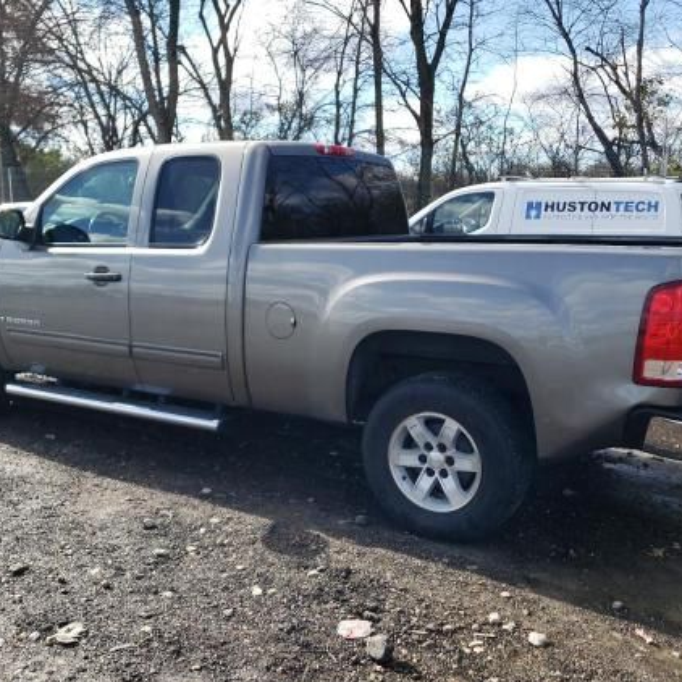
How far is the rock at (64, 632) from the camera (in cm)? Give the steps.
Edges: (47, 642), (85, 626)
Actual span: about 16.4 cm
Span in pixels = sqrt((85 - 47)^2 + (642 - 626)^2) = 41 px
Focal length: about 820 px
Depth = focal length * actual span / span in pixels = 820 * 16.4 / 41 = 328.0 cm
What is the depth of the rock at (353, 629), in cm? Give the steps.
Edges: (336, 631), (374, 628)
Actual span: about 15.5 cm
Span in pixels = sqrt((374 - 336)^2 + (631 - 628)^2) = 38 px
Depth = focal length * actual span / span in pixels = 820 * 15.5 / 38 = 334.5 cm
